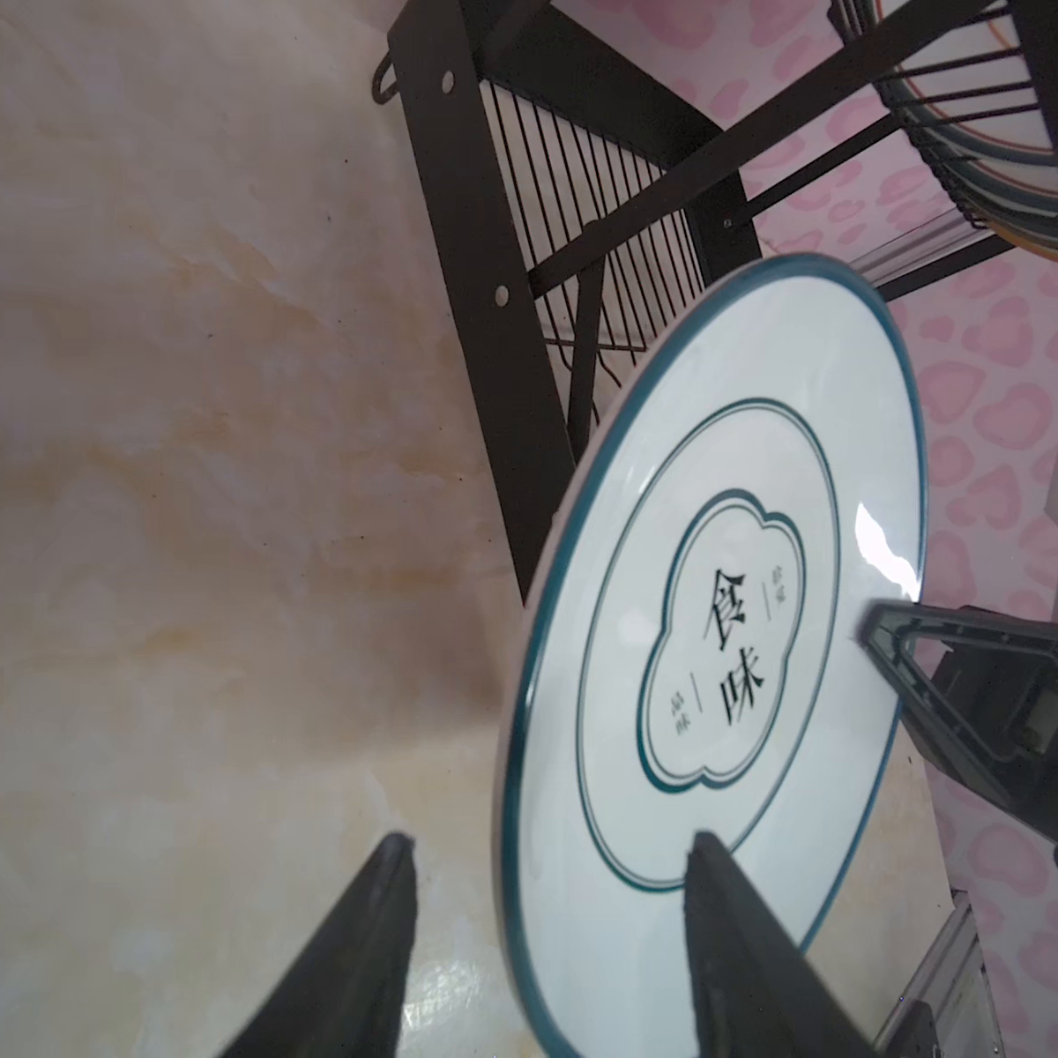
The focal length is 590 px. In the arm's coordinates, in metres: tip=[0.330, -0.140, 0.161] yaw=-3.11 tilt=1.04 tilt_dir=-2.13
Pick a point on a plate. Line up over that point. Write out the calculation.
Plate: pixel (701, 703)
Where the gripper would land: (517, 866)
Gap right in the picture ≈ 0.075 m
Gap up in the picture ≈ 0.028 m
Picture right, in the arm's axes = (cos(yaw), sin(yaw)) = (cos(-3.11), sin(-3.11)) = (-1.000, -0.032)
Picture up, in the arm's axes = (-sin(yaw), cos(yaw)) = (0.032, -1.000)
Move = gap right × picture right + gap up × picture up = 0.075 × (-1.000, -0.032) + 0.028 × (0.032, -1.000) = (-0.074, -0.030) m
Goal = tip + move = (0.330, -0.140) + (-0.074, -0.030) = (0.256, -0.170) m
Length of the move = √((-0.074)² + (-0.030)²) = 0.080 m
Lined up already (within 0.02 m)? 0.080 ≥ 0.02, so no
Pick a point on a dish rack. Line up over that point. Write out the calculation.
Dish rack: pixel (542, 160)
Where the gripper would land: (517, 866)
Gap right in the picture ≈ 0.128 m
Gap up in the picture ≈ 0.349 m
Picture right, in the arm's axes = (cos(yaw), sin(yaw)) = (cos(-3.11), sin(-3.11)) = (-1.000, -0.032)
Picture up, in the arm's axes = (-sin(yaw), cos(yaw)) = (0.032, -1.000)
Move = gap right × picture right + gap up × picture up = 0.128 × (-1.000, -0.032) + 0.349 × (0.032, -1.000) = (-0.117, -0.353) m
Goal = tip + move = (0.330, -0.140) + (-0.117, -0.353) = (0.213, -0.493) m
Length of the move = √((-0.117)² + (-0.353)²) = 0.372 m
Lined up already (within 0.02 m)? 0.372 ≥ 0.02, so no
